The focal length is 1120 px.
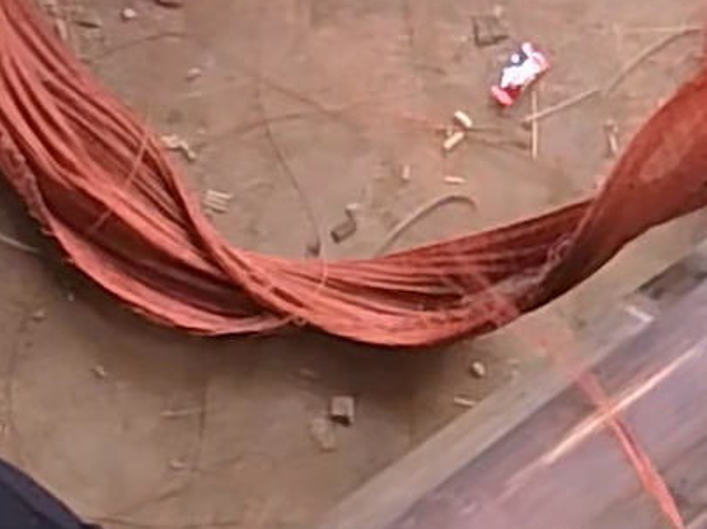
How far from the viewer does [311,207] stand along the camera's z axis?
82.0 centimetres

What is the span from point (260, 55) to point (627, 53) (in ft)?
0.899

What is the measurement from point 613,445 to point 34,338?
0.465 metres

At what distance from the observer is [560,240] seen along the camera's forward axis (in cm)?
75.3

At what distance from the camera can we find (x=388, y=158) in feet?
2.726

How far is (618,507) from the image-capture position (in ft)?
1.458

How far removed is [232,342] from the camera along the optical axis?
801mm

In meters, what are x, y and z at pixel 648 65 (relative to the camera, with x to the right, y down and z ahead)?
(0.218, -0.149, 0.858)

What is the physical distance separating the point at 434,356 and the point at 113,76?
0.314 m

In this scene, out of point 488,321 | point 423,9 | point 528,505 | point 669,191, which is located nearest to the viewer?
point 528,505

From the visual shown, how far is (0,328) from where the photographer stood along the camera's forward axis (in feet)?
2.560

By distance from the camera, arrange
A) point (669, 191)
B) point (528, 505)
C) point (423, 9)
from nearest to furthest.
point (528, 505) → point (669, 191) → point (423, 9)

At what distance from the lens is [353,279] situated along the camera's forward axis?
801 mm

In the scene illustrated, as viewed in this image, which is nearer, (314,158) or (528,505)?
(528,505)

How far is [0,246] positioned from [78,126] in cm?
10.4

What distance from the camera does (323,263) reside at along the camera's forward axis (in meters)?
0.807

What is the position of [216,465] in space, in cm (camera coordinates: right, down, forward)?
(-9.7, 14.1, 78.6)

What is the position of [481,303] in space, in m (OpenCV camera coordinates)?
(0.086, 0.027, 0.779)

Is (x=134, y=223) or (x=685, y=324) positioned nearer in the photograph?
(x=685, y=324)

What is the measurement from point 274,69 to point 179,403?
0.842 feet

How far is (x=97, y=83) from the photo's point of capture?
82.0cm

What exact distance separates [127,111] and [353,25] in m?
0.182
